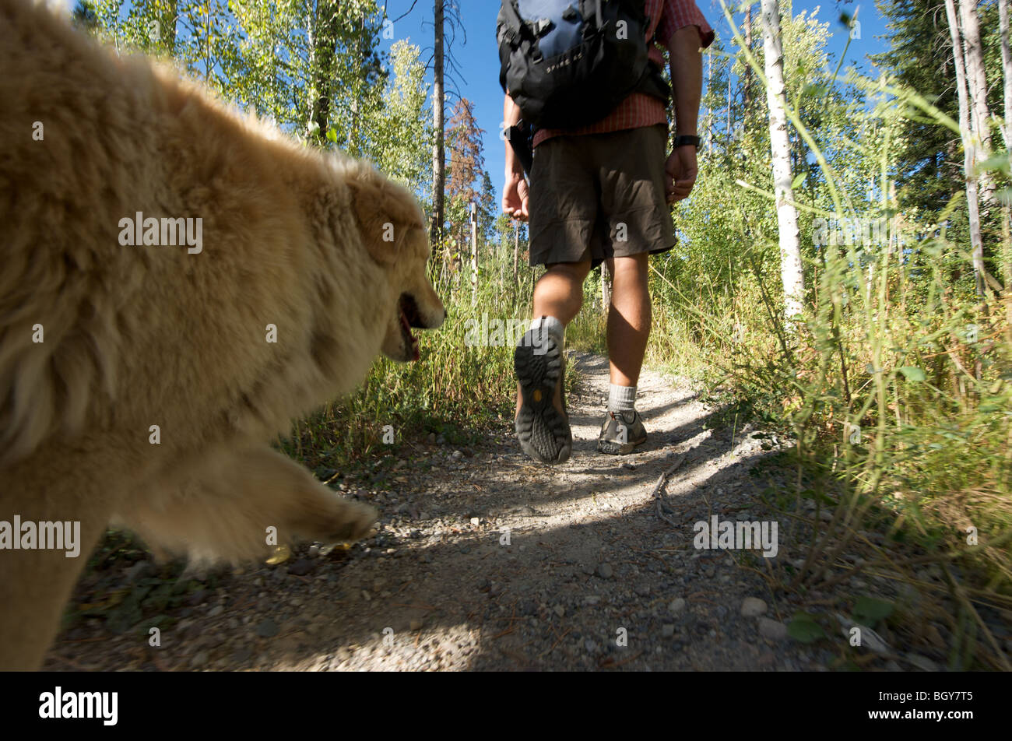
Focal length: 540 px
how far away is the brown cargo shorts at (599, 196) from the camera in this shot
Measured from the camera, the brown cargo shorts at (599, 196) is 143.6 cm away.
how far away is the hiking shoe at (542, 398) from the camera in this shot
Measured from the camera, the hiking shoe at (542, 398) is 124.5 cm away.
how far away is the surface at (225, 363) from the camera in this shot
Measured from the camera, the surface at (225, 363) is 72.6 cm away.
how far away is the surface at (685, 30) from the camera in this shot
Measured from the camera, the surface at (685, 30) is 140.6 cm away.
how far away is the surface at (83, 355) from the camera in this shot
Measured from the camera, the surface at (83, 355) is 66.9 cm away.
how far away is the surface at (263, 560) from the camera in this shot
Measured from the camera, the surface at (263, 560) is 103.5 cm away.
